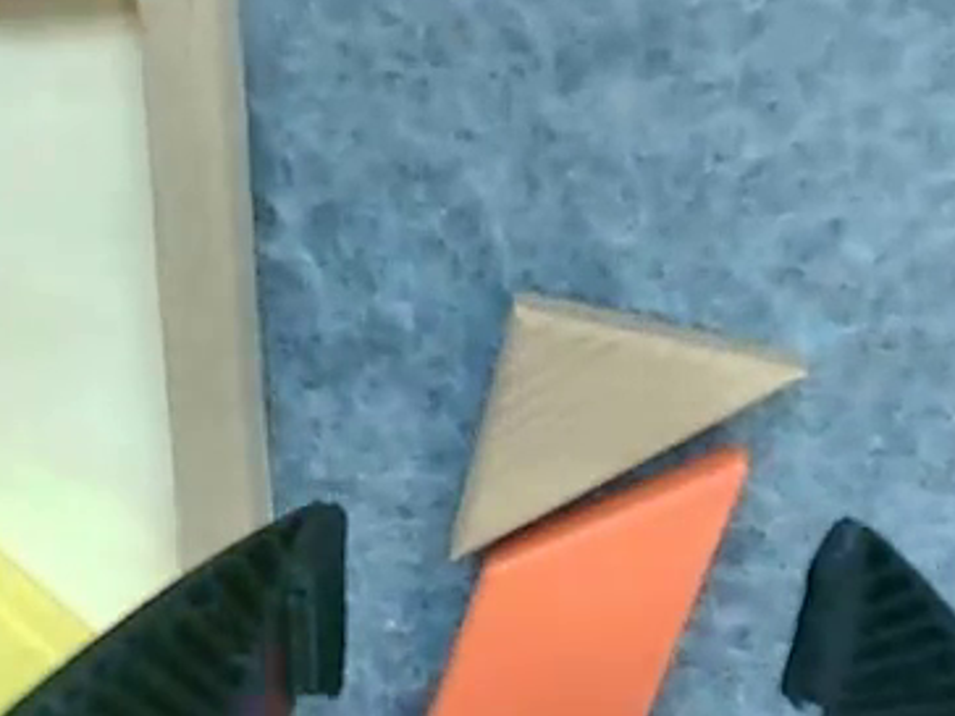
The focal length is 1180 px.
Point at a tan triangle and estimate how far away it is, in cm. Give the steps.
Pixel: (596, 389)
Edge pixels: (542, 298), (631, 468)
Apparent size = √((631 − 542)² + (468 − 298)²) = 192 px
Actual size ≈ 2.3 cm
Depth = focal length × actual size / apparent size = 1180 × 2.3 / 192 = 14.1 cm
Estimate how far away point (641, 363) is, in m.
0.136
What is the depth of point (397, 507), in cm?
15.2
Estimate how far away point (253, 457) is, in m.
0.146
